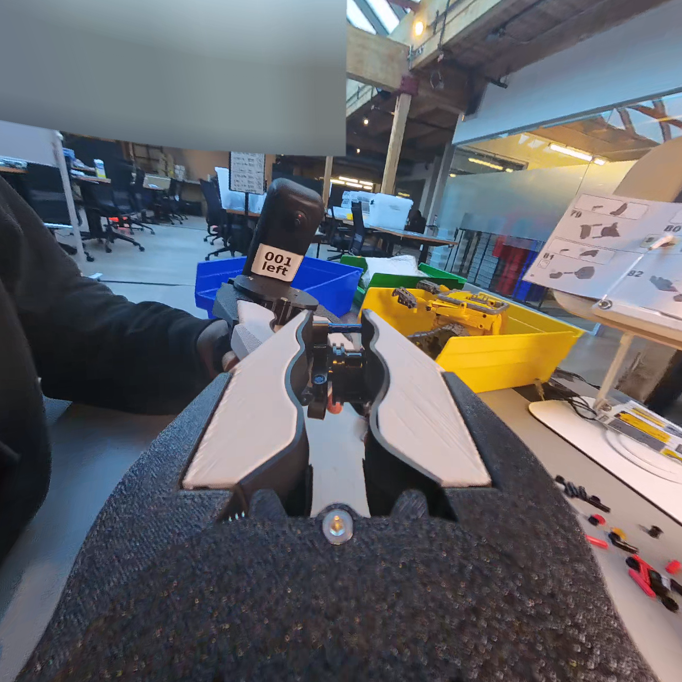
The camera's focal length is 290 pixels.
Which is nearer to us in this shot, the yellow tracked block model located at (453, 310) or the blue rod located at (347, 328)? blue rod
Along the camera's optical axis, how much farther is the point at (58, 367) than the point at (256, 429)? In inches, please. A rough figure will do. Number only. 8
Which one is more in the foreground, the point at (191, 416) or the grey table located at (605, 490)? point at (191, 416)
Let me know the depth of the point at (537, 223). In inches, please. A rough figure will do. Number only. 165
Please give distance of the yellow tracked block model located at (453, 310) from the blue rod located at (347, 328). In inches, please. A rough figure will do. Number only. 13
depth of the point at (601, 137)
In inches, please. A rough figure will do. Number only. 143
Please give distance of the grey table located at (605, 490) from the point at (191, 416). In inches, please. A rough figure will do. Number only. 16
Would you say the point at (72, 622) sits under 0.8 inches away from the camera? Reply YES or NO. NO
